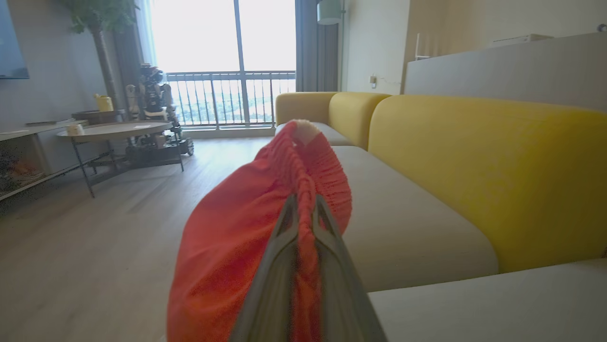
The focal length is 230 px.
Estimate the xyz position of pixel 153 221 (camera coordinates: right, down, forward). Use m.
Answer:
(-0.919, 0.244, 1.402)

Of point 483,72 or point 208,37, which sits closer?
point 483,72

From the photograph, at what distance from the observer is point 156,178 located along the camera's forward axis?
6.772 ft

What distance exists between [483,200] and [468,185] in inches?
2.98

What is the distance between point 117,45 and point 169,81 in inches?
29.50

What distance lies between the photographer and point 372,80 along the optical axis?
86.45 inches

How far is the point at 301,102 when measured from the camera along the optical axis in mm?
2737

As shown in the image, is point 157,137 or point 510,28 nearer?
point 510,28

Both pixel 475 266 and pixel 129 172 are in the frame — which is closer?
pixel 475 266

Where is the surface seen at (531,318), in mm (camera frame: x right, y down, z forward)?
(368, 221, 351)

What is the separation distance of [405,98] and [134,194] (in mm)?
1987

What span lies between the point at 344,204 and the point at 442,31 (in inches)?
80.93

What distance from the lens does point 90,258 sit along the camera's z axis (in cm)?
107.8

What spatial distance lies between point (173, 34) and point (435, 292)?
4.351 meters

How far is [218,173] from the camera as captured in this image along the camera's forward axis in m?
2.197

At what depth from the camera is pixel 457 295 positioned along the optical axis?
1.358ft

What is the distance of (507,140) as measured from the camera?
628mm

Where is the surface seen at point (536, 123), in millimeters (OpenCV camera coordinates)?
(597, -148, 569)

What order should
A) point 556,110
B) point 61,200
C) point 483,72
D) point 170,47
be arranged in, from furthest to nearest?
point 170,47, point 61,200, point 483,72, point 556,110

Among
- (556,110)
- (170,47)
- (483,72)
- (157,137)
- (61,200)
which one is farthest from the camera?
(170,47)

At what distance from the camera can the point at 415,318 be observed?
1.210ft

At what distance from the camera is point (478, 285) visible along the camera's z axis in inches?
17.34

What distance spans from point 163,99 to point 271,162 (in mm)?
2899
